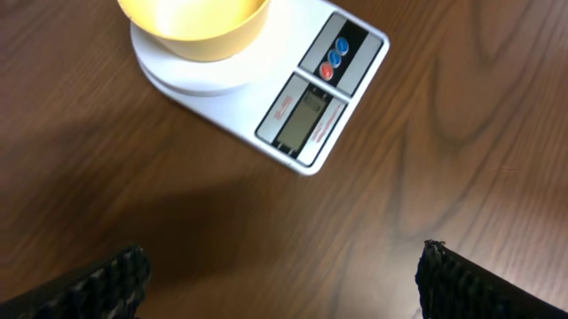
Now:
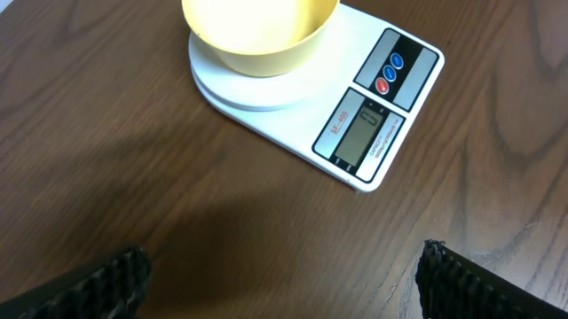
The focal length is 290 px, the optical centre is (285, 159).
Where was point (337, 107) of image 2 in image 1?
[281, 92]
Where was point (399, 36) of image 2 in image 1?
[346, 21]
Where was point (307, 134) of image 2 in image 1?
[250, 119]
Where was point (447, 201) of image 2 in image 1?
[385, 183]
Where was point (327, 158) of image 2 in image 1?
[270, 142]
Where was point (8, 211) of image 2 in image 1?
out of view
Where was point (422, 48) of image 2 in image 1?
[367, 33]
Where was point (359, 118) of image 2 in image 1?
[303, 103]
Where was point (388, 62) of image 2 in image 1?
[333, 47]
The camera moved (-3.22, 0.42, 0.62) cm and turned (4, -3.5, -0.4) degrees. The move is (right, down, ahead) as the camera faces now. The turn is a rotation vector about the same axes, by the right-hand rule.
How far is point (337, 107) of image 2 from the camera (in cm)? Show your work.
Match in image 1: (281, 92)
Lens distortion: small
Without the rotation = (281, 92) rotated by (-4, 3.5, 0.4) degrees = (299, 113)
Disparity in x = 299 - 337 = -38 px
Pixels from centre = 299 - 285 = 14 px
Depth = (focal length * move right - pixels from centre * move ahead) / disparity = (290 * (-3.22) - 14 * 0.62) / (-38) = (-933.8 - 8.68) / (-38) = -942.48 / (-38) = 24.8 cm
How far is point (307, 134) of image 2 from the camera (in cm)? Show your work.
Match in image 1: (250, 119)
Lens distortion: small
Without the rotation = (250, 119) rotated by (-4, 3.5, 0.4) degrees = (268, 139)
Disparity in x = 268 - 307 = -39 px
Pixels from centre = 268 - 285 = -17 px
Depth = (focal length * move right - pixels from centre * move ahead) / disparity = (290 * (-3.22) - (-17) * 0.62) / (-39) = (-933.8 - (-10.54)) / (-39) = -923.26 / (-39) = 23.7 cm
